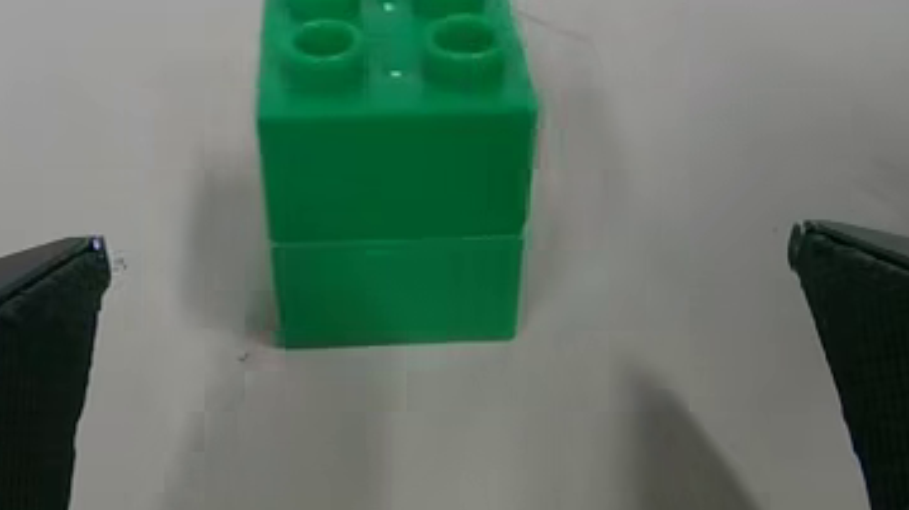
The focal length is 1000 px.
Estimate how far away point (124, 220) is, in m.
0.15
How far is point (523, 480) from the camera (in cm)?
11.8
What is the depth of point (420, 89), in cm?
11.0
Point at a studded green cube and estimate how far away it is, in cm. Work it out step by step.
Position in the image: (392, 150)
Edge pixels: (262, 155), (537, 144)
Apparent span = √((537 - 262)² + (155 - 144)²) = 275 px
Actual span ≈ 3.0 cm
Distance from the camera = focal length × actual span / apparent span = 1000 × 3.0 / 275 = 10.9 cm
